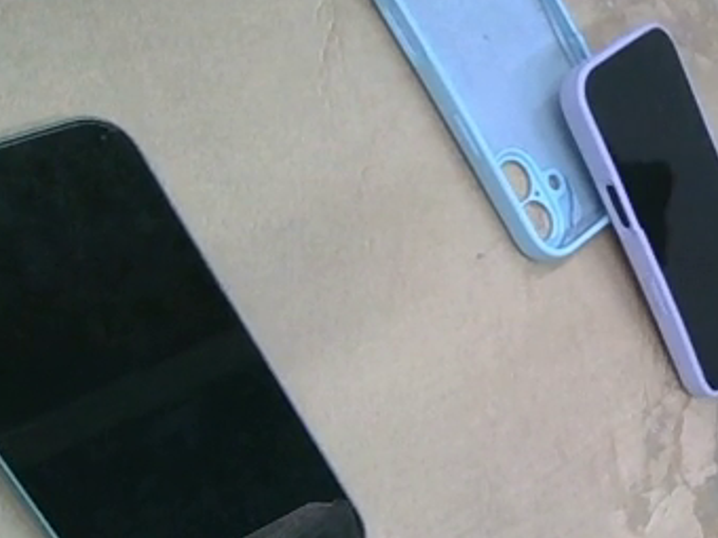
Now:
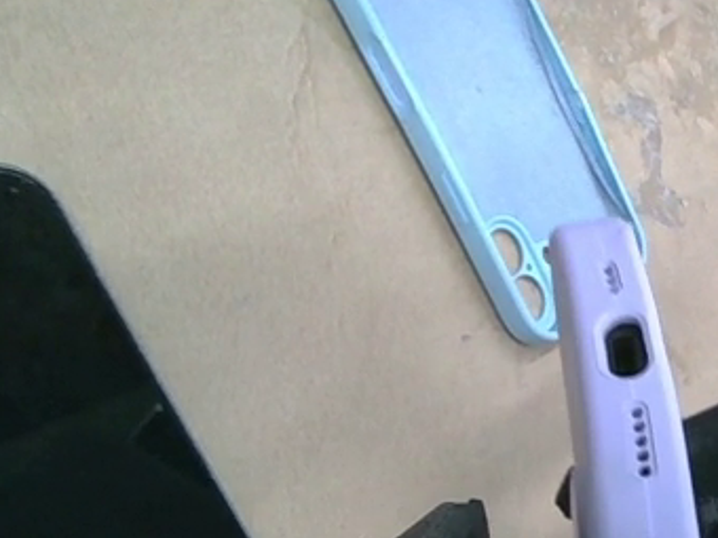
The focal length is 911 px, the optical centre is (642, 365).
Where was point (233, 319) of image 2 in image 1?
[281, 241]
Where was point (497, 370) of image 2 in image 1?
[509, 284]
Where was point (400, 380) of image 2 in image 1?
[423, 292]
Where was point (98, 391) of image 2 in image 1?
[176, 298]
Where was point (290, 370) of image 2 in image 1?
[330, 283]
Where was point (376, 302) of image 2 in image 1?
[401, 226]
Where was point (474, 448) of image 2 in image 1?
[490, 350]
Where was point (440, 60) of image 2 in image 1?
[450, 12]
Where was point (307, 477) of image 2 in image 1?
[347, 372]
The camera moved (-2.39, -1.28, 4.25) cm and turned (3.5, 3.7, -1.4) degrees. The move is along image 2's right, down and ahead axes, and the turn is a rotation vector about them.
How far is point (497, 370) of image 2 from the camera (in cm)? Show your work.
In image 1: (509, 284)
Lens distortion: small
With the camera's turn undone = (509, 284) rotated by (-3.5, -3.7, 1.4) degrees = (450, 335)
Disparity in x = 450 − 497 = -47 px
Pixels from centre = 450 − 642 = -192 px
Depth = (focal length × move right − pixels from centre × move ahead) / disparity = (911 × (-2.39) − (-192) × 4.25) / (-47) = (-2177.29 − (-816)) / (-47) = -1361.29 / (-47) = 29.0 cm
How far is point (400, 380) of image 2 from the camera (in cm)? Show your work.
In image 1: (423, 292)
Lens distortion: small
With the camera's turn undone = (423, 292) rotated by (-3.5, -3.7, 1.4) degrees = (362, 341)
Disparity in y = 341 − 380 = -39 px
Pixels from centre = 341 − 365 = -24 px
Depth = (focal length × move down − pixels from centre × move ahead) / disparity = (911 × (-1.28) − (-24) × 4.25) / (-39) = (-1166.08 − (-102)) / (-39) = -1064.08 / (-39) = 27.3 cm
